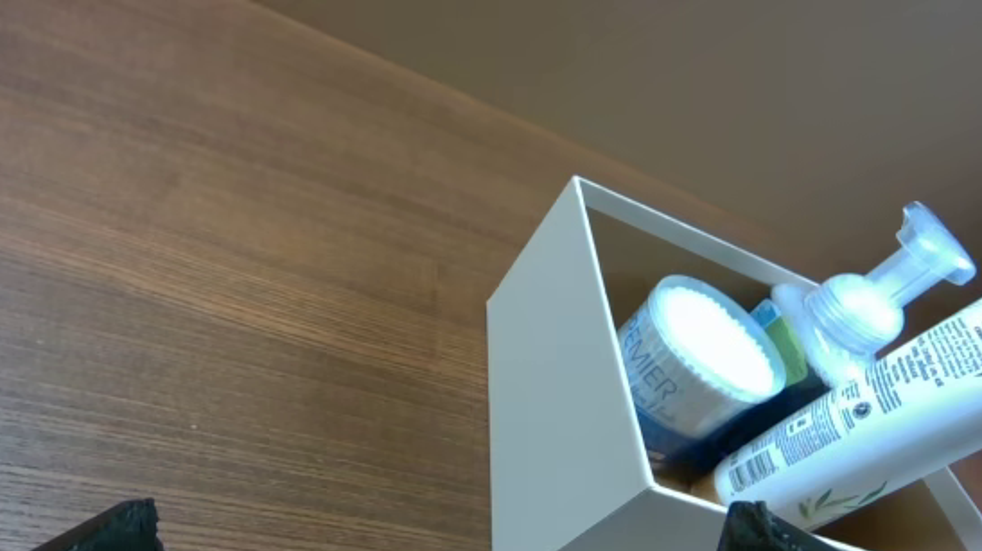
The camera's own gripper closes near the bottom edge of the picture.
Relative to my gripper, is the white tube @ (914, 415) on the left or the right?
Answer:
right
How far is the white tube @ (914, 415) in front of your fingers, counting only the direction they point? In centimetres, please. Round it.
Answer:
about 12 cm
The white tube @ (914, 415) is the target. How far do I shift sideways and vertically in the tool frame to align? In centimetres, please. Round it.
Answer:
right 19 cm and down 6 cm
